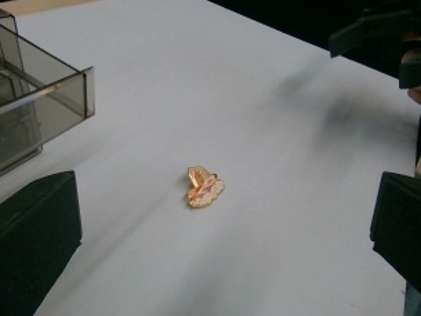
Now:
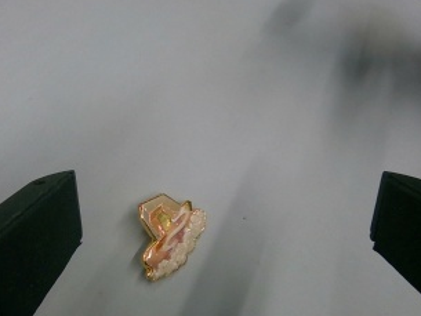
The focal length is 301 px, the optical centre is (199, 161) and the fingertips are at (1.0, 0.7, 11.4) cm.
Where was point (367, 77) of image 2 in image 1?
[346, 126]
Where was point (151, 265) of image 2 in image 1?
[192, 198]
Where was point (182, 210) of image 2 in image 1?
[211, 177]
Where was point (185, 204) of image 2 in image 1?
[213, 175]
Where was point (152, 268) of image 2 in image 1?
[192, 199]
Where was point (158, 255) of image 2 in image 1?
[196, 195]
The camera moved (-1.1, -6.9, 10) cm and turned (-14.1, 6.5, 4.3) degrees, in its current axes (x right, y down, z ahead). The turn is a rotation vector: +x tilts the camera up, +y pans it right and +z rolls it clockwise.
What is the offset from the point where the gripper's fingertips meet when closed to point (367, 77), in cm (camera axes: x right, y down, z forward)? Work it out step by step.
Match in image 1: (346, 126)
Lens distortion: small
With the camera's turn undone = (346, 126) rotated by (14.1, -6.5, -4.3) degrees = (308, 41)
Disparity in x = 308 - 367 = -59 px
Pixels from centre = 308 - 199 = 109 px
Depth = (focal length * move right - pixels from centre * move ahead) / disparity = (301 * (-1.1) - 109 * 10) / (-59) = (-331.1 - 1090) / (-59) = -1421.1 / (-59) = 24.1 cm
Right of the camera ~ 13.7 cm
Down from the camera ~ -6.8 cm
From the fingertips = (right, down, depth) - fingertips = (13.7, -6.8, 24.1) - (1.0, 0.7, 11.4) = (12.7, -7.5, 12.7) cm
Would the fingertips close on that exact spot? no
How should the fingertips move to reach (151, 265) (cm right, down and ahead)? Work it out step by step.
Match in image 1: (192, 198)
Lens distortion: small
With the camera's turn undone = (192, 198) rotated by (14.1, -6.5, -4.3) degrees = (157, 125)
Disparity in y = 125 - 265 = -140 px
Pixels from centre = 125 - 161 = -36 px
Depth = (focal length * move down - pixels from centre * move ahead) / disparity = (301 * (-6.9) - (-36) * 10) / (-140) = (-2076.9 - (-360)) / (-140) = -1716.9 / (-140) = 12.3 cm
Right of the camera = (x - centre x) * depth / focal length = (151 - 199) * 12.3 / 301 = -2.0 cm
Down from the camera = (y - centre y) * depth / focal length = (265 - 161) * 12.3 / 301 = 4.2 cm
From the fingertips = (right, down, depth) - fingertips = (-2.0, 4.2, 12.3) - (1.0, 0.7, 11.4) = (-3.0, 3.5, 0.9) cm
Would the fingertips close on that exact spot? no
